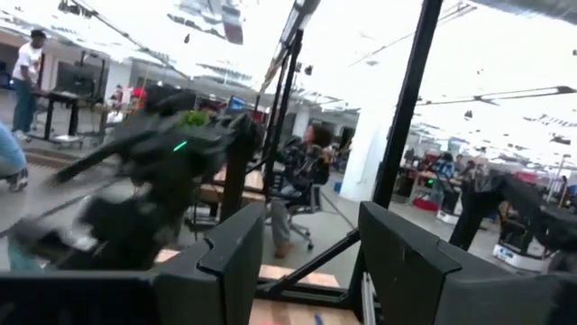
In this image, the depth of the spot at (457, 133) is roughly 5.1 m.
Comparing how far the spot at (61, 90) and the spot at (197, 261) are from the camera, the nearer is the spot at (197, 261).
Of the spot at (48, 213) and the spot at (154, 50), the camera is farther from the spot at (154, 50).
